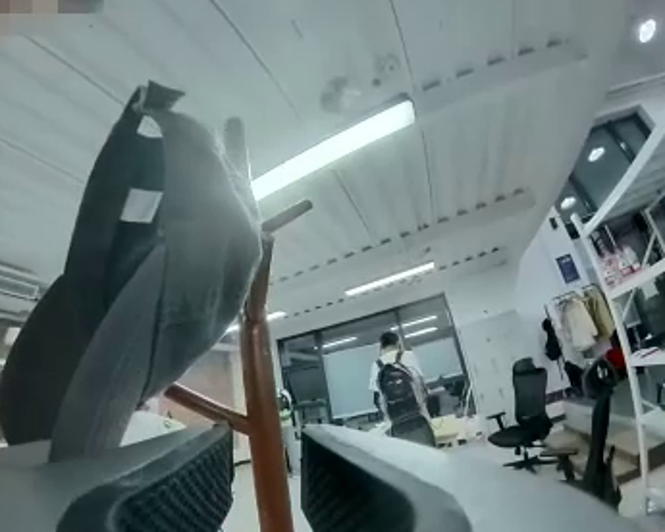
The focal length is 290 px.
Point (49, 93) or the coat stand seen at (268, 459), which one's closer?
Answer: the coat stand seen at (268, 459)
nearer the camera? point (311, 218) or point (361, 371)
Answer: point (311, 218)
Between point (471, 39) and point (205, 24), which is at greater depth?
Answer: point (471, 39)
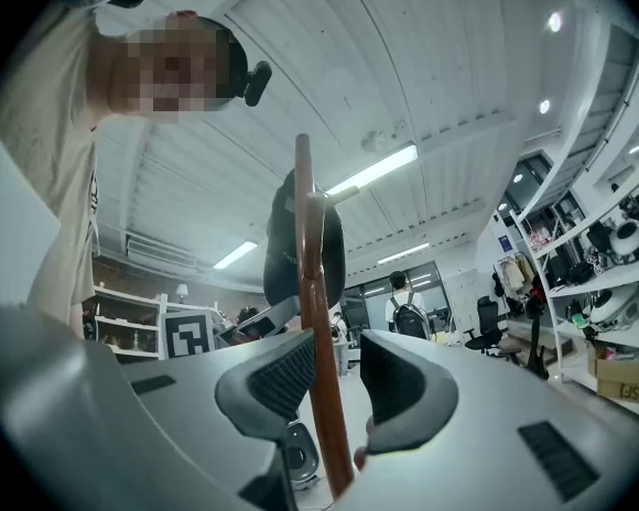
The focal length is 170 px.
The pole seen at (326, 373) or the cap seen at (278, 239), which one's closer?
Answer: the pole
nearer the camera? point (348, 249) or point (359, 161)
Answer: point (359, 161)
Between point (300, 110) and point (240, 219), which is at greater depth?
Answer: point (240, 219)
